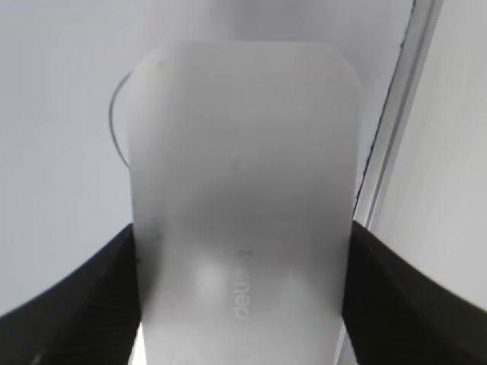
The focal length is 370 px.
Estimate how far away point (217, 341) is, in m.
0.112
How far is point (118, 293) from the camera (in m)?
0.092
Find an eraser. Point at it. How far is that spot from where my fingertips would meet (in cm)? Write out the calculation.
Where the fingertips would meet: pixel (241, 246), depth: about 12.1 cm
Eraser: pixel (240, 198), depth: about 10.2 cm
Forward = object depth - fingertip depth = 10.2 - 12.1 = -1.9 cm
Right of the fingertips: about 0.0 cm
Down from the fingertips: about -1.7 cm
Total distance = sqrt(forward^2 + right^2 + down^2) = sqrt((-1.9)^2 + 0.0^2 + (-1.7)^2) = 2.5 cm
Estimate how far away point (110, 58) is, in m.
0.234
